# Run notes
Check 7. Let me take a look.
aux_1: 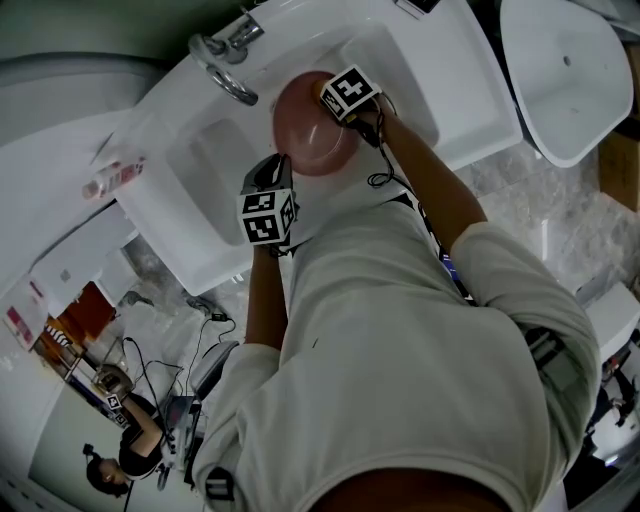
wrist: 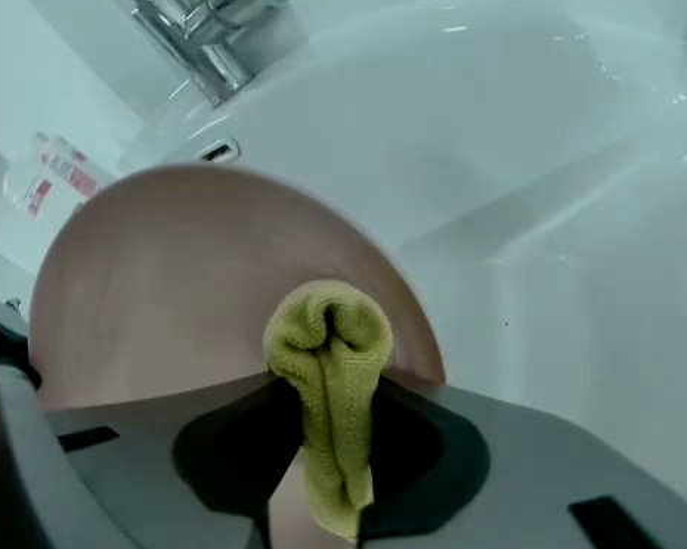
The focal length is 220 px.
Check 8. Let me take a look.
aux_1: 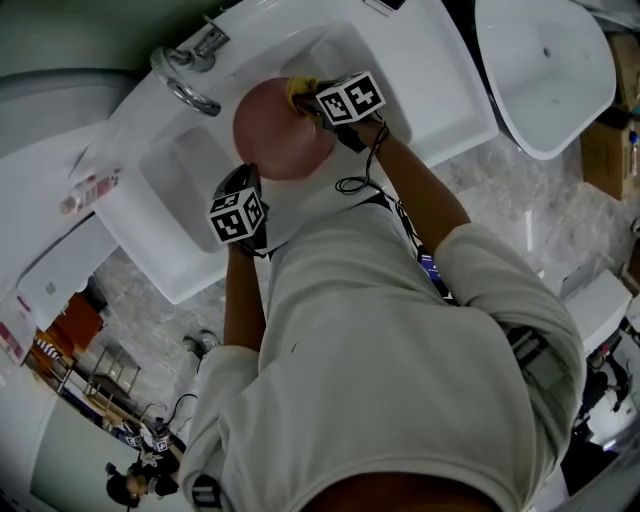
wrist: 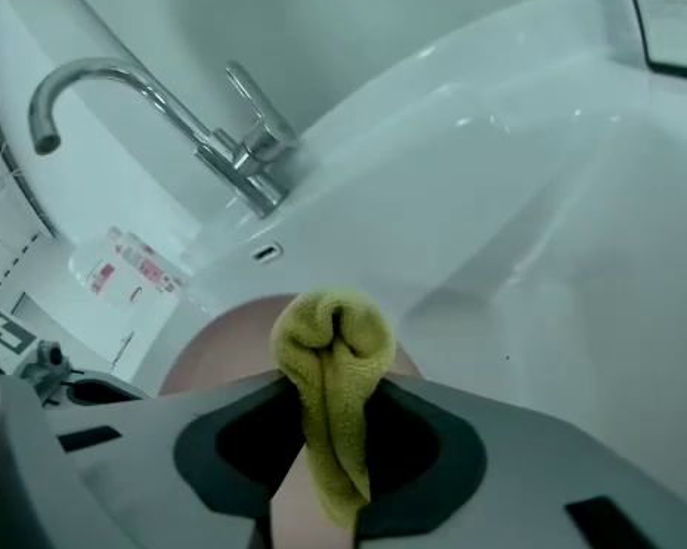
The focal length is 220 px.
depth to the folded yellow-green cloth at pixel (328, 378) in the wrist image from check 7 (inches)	3.2
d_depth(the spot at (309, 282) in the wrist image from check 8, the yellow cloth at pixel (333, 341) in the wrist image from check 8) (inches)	5.9
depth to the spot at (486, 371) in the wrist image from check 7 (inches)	4.7
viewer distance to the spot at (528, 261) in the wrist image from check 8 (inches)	5.2
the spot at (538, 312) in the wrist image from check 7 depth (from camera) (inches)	4.4
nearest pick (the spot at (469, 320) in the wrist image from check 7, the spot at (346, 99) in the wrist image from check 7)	spot at (346, 99) in the wrist image from check 7
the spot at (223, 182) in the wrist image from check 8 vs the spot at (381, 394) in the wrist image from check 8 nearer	spot at (381, 394) in the wrist image from check 8
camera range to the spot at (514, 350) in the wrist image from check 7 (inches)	4.5
